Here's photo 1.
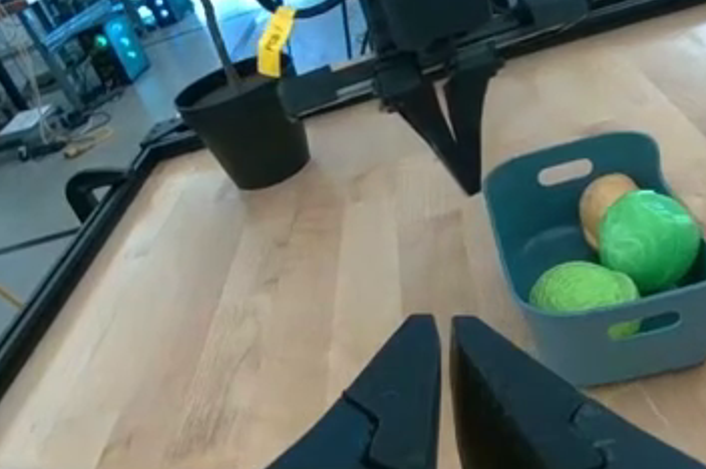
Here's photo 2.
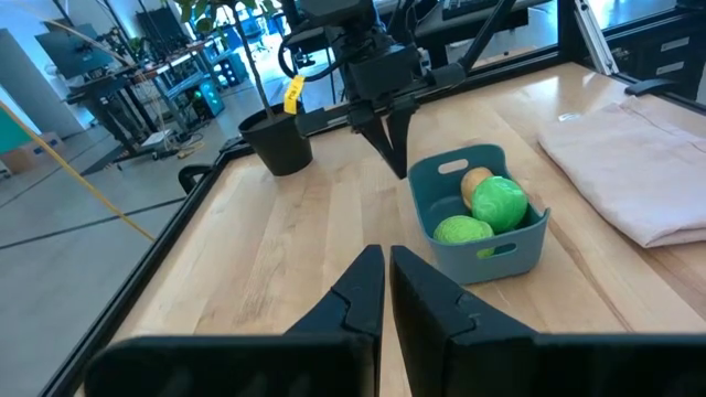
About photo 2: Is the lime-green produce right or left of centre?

Right

